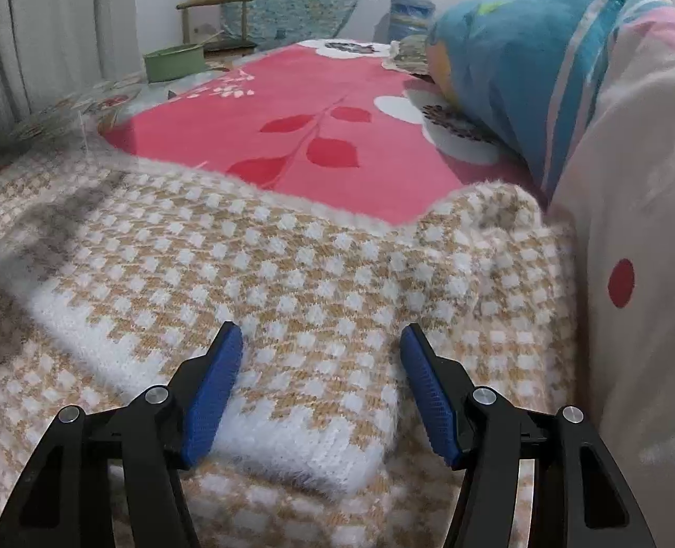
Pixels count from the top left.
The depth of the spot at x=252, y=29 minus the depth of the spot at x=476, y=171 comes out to one hundred thirty-two centimetres.
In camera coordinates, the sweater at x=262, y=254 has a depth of fourteen centimetres.
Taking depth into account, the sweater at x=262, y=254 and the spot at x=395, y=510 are twelve centimetres apart.
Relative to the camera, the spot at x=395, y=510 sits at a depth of eight centimetres.
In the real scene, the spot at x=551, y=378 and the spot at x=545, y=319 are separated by three centimetres, point to point.
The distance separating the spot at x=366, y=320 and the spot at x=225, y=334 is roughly five centimetres.
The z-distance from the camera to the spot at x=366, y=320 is twelve centimetres.
